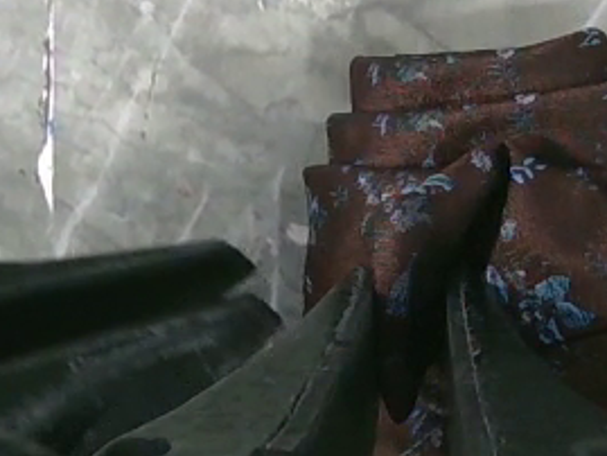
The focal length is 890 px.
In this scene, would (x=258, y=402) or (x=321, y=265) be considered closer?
(x=258, y=402)

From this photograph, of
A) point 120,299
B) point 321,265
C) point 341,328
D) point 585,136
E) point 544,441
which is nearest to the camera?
point 544,441

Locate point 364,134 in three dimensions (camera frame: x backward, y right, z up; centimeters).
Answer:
(-16.3, 1.1, 1.7)

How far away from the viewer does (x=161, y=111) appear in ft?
0.744

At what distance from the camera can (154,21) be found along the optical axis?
0.217 metres

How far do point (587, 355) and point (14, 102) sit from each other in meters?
0.190

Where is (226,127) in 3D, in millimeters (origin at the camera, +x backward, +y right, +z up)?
(-216, -18, 24)

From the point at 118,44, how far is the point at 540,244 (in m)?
0.137

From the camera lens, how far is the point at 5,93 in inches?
10.27

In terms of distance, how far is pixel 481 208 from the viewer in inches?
5.46

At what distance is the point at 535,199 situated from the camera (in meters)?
0.129

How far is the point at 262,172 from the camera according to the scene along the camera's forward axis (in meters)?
0.214

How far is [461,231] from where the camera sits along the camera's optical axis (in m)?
0.139

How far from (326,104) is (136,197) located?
7.1 cm

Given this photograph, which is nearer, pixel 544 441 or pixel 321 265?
pixel 544 441

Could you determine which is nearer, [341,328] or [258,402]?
[258,402]

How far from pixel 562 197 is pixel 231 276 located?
0.096m

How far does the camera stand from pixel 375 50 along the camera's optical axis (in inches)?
7.20

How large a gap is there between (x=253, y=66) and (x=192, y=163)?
1.36 inches

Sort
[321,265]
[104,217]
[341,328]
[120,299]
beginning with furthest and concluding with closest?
1. [104,217]
2. [120,299]
3. [321,265]
4. [341,328]

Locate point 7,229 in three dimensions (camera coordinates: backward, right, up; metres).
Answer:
(-0.284, -0.088, 0.000)

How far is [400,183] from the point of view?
0.485 feet

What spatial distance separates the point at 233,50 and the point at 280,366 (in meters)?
0.118
